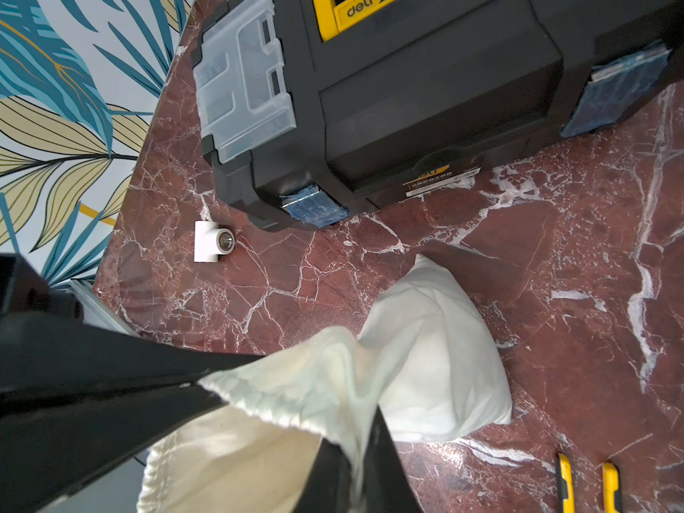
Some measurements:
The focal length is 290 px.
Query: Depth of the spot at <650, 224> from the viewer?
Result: About 10.7in.
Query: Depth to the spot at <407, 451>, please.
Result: About 3.0in.
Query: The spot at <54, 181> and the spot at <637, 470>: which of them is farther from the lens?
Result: The spot at <54, 181>.
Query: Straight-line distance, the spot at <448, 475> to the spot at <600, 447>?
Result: About 6.1in.
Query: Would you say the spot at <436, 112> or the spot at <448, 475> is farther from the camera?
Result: The spot at <448, 475>.
